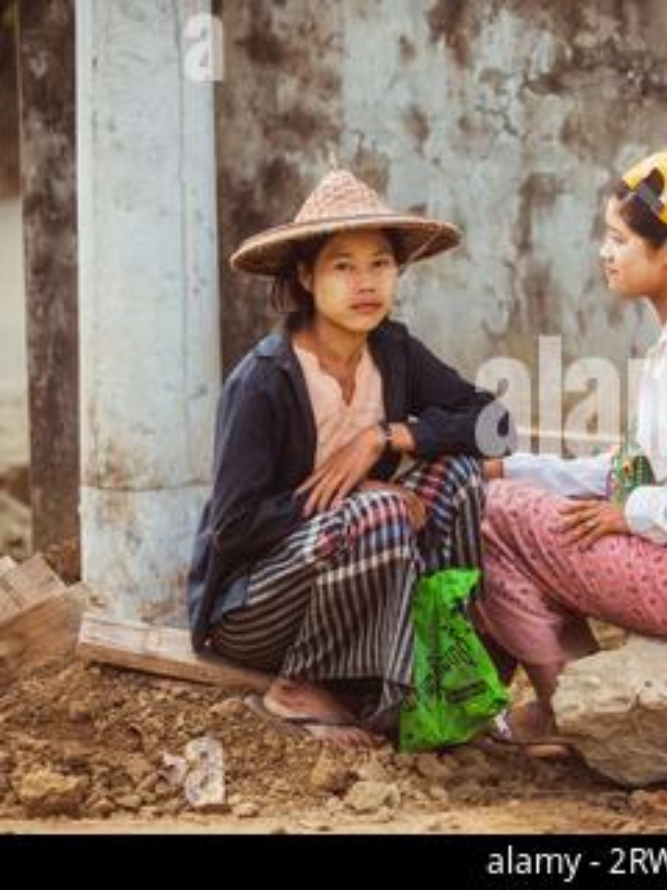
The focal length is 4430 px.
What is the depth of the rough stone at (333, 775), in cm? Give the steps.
Opposite edges: (330, 752), (330, 794)
Physical size ≈ 10.0 cm
Size in pixels = 794 − 752 = 42 px
Distance from the camera = focal length × physical size / size in pixels = 4430 × 10.0 / 42 = 1054.8 cm
